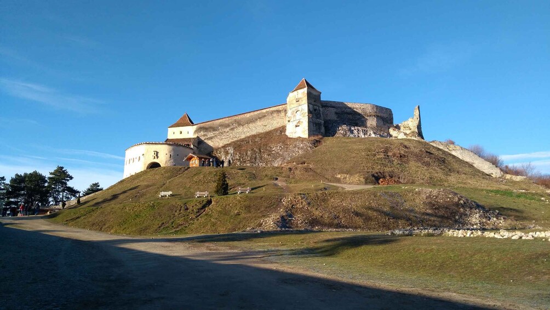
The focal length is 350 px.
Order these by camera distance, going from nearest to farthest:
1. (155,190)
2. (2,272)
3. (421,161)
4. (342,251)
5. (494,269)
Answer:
(2,272), (494,269), (342,251), (155,190), (421,161)

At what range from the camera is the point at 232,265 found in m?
12.7

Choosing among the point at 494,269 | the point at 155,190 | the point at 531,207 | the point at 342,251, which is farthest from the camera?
the point at 155,190

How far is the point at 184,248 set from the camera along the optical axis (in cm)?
1736

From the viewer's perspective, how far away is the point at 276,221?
2614cm

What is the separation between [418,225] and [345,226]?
5412 mm

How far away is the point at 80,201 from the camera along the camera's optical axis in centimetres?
5084

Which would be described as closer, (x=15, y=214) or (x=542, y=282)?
(x=542, y=282)

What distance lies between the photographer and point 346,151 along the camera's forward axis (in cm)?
5478

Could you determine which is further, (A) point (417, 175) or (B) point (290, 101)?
(B) point (290, 101)

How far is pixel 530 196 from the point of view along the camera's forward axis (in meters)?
37.4

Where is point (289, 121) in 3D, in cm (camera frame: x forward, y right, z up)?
(6831, 281, 646)

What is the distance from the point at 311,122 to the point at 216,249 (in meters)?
51.0

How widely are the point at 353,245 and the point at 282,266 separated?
5.25m

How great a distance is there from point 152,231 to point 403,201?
69.0 ft

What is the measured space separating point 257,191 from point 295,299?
28999mm

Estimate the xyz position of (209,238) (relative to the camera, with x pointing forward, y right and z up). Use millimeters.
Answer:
(21719, -4025, -5120)

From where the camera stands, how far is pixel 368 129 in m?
71.1

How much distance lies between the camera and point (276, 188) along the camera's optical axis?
37750 millimetres

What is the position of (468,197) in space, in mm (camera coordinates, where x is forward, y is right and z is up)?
(33625, 18436, -4016)

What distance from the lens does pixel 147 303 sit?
278 inches

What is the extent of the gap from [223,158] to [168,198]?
28693 mm
